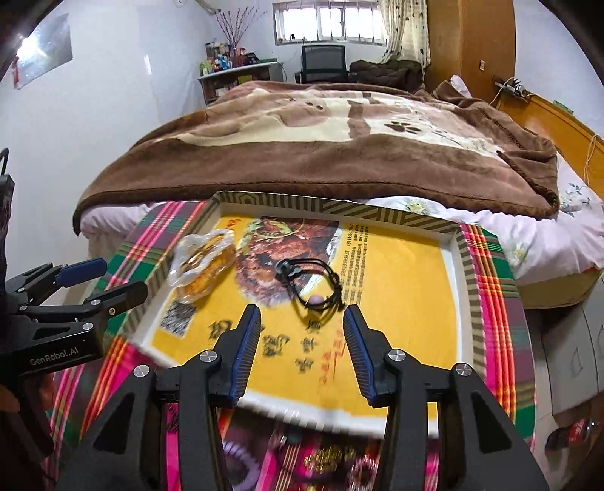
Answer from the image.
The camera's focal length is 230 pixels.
Can you tell how far point (220, 391) is from the camera?
Answer: 0.064 m
What's the camera depth reading for point (423, 240)?
Answer: 0.263 m
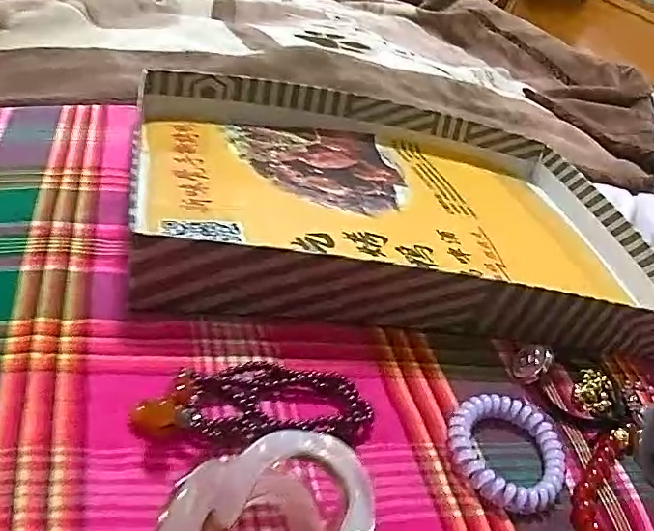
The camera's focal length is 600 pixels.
Can you tell how far point (461, 10) is from the camera?
Answer: 1.615 m
What's the camera depth reading for point (402, 393)?
Answer: 0.226 m
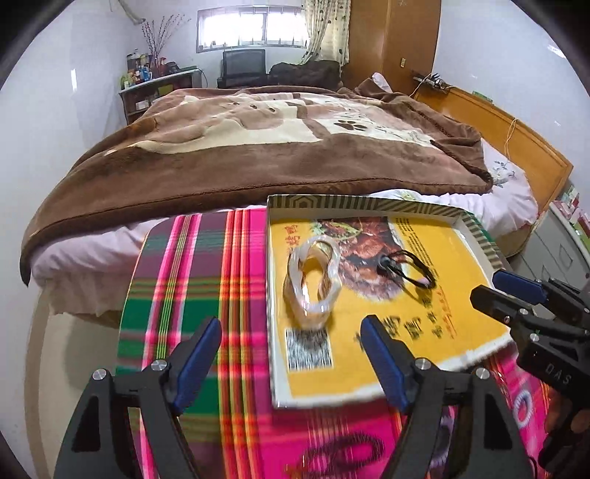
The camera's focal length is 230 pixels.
Can you tell how far point (299, 91) is from the camera?
Answer: 1.277 m
What's the camera depth reading for point (226, 297)?
Answer: 0.217 m
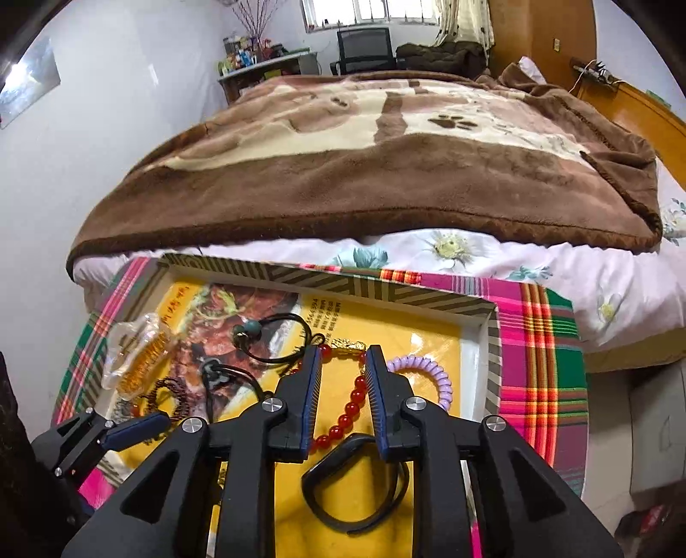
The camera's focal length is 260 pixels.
Can you tell how far point (512, 365) is from the camera?
Answer: 0.161 m
What's the camera depth reading for point (369, 503)?
Answer: 0.121 m
